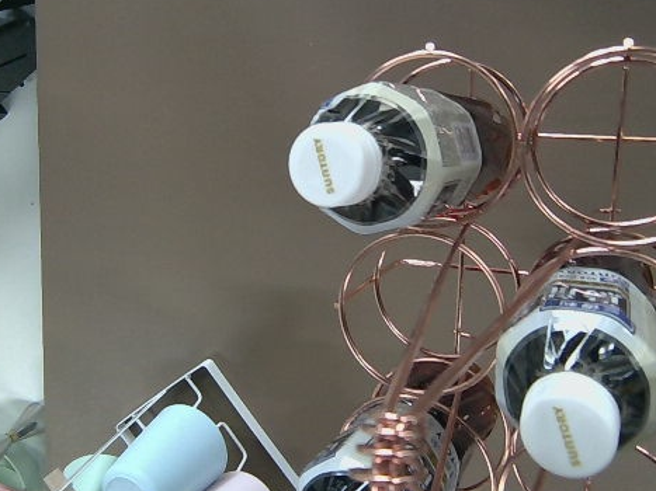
(1) distance from camera to the spot at pixel column 575, row 93 in centimetres? No need to be exact.
Solution: 51 centimetres
(2) The spot at pixel column 575, row 93 from the spot at pixel column 0, row 300, distance in centimetres? No need to be exact.
Solution: 68 centimetres
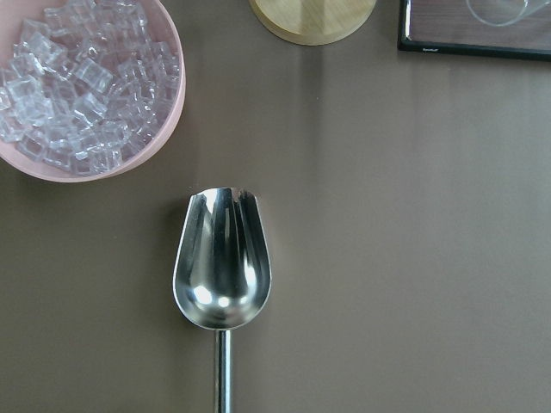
(3) distance from camera to the steel scoop at column 222, row 262 in centimetres? No need to be exact.
Solution: 41 centimetres
(4) The steel scoop at column 222, row 262 from the spot at pixel column 522, row 190, distance in centimetres? No need to be exact.
Solution: 33 centimetres
